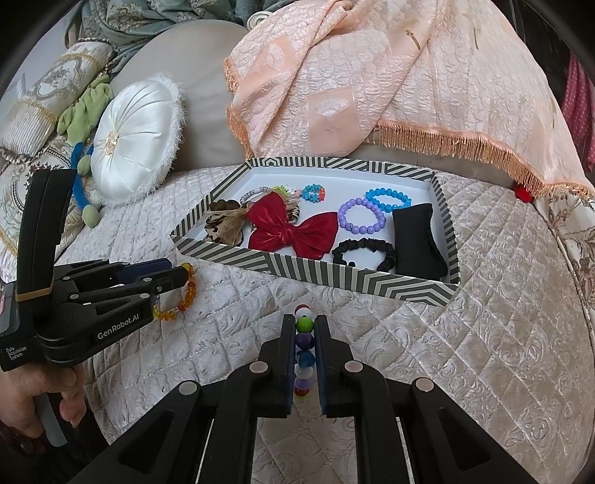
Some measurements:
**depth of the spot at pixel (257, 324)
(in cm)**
21 cm

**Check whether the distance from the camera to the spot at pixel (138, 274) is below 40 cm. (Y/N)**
Y

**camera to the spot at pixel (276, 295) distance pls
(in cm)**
23 cm

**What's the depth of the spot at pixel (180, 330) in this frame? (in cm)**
21 cm

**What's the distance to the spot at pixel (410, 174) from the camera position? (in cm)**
32 cm

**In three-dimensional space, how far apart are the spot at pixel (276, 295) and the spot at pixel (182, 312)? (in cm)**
11 cm

